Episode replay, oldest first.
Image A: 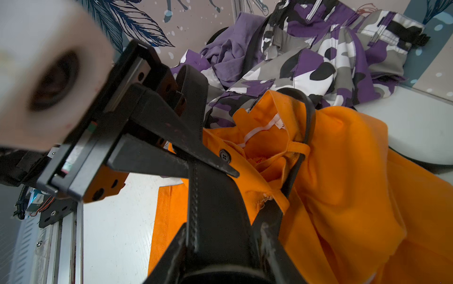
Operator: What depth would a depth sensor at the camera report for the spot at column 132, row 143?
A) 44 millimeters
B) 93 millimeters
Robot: B)
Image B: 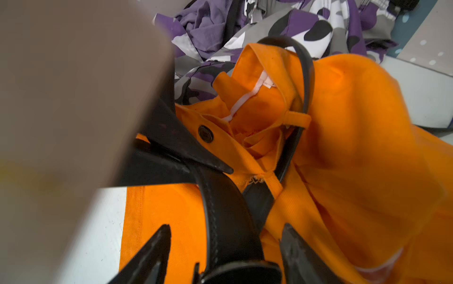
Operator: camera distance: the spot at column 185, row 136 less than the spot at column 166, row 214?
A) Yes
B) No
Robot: A)
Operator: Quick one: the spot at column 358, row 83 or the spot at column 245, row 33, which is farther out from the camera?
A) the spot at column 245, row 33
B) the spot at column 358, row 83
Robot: A)
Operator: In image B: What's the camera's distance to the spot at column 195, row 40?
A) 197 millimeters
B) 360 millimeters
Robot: B)
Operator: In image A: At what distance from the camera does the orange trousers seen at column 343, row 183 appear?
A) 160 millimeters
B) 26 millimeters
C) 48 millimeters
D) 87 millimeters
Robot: A)
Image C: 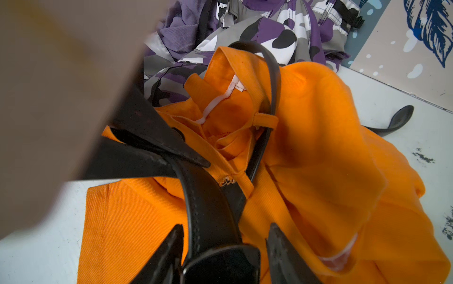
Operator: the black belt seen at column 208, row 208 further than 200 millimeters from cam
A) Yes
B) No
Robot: B)
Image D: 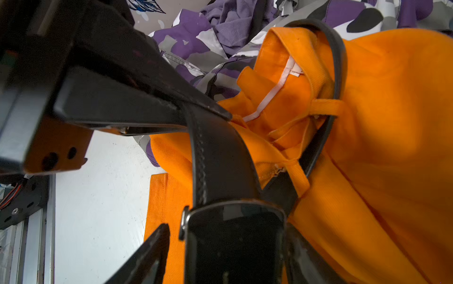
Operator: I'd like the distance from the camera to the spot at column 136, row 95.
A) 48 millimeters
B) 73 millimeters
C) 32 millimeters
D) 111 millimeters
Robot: B)
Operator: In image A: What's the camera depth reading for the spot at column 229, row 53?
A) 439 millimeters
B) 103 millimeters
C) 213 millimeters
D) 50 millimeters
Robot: A)
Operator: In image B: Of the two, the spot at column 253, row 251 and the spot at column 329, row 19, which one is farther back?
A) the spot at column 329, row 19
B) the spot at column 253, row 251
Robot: A)
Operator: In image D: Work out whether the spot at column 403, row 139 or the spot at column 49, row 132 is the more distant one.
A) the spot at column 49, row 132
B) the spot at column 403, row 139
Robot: B)
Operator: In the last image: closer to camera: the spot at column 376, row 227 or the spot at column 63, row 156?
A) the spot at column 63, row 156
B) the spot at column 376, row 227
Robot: A)
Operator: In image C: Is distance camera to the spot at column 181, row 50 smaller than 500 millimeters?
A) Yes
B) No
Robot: A)
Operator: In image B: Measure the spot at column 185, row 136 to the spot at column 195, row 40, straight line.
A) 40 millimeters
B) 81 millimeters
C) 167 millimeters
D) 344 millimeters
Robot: D)
